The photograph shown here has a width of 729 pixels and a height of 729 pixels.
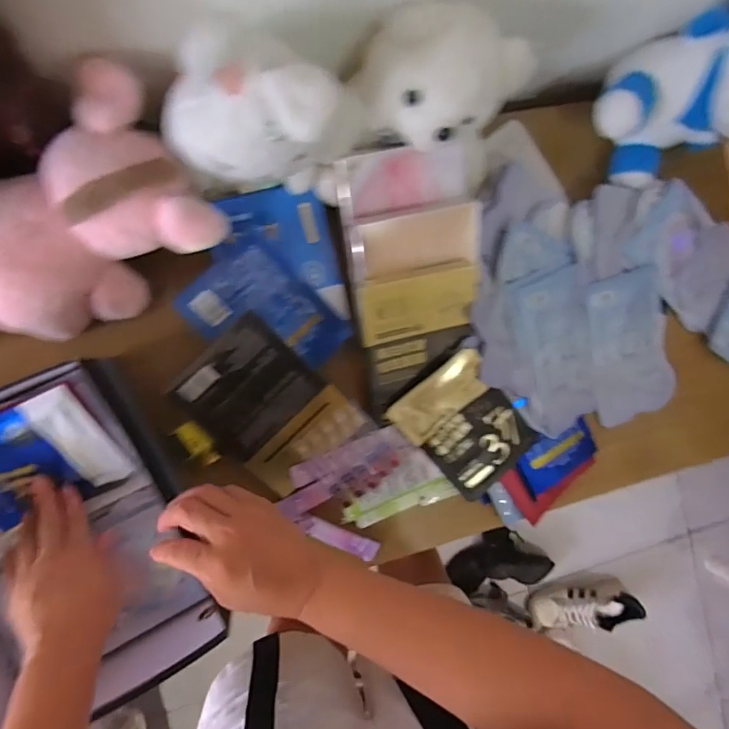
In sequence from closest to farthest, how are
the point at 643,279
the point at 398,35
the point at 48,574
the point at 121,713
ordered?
the point at 398,35 < the point at 48,574 < the point at 643,279 < the point at 121,713

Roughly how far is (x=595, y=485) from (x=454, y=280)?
41.5cm

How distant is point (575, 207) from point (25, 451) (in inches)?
25.70

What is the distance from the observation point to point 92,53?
378 mm

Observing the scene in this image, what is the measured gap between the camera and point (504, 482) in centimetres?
59.7

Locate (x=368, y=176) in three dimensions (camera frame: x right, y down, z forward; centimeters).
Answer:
(0.4, -18.4, 47.7)

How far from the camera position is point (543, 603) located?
122.4 cm

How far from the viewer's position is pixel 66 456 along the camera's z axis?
47.5 cm

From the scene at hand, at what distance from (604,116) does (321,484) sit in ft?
1.709

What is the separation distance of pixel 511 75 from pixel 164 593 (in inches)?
23.68

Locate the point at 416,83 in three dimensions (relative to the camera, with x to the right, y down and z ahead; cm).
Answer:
(4.4, -23.6, 41.0)

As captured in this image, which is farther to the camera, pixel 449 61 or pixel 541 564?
pixel 541 564

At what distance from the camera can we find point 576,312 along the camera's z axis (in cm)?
59.5

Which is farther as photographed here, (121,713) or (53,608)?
(121,713)

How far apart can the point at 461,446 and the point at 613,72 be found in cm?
47.5

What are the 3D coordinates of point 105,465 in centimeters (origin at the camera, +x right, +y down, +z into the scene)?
(-26.0, 10.2, 49.1)

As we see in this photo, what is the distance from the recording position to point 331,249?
531 mm

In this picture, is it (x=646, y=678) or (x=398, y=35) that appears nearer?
(x=398, y=35)

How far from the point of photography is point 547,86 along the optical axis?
61.8cm

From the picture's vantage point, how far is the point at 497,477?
59.3 centimetres

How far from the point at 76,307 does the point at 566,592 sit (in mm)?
1253

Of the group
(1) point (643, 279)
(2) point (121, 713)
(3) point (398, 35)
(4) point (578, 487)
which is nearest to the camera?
(3) point (398, 35)

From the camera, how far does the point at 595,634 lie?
1.191 metres
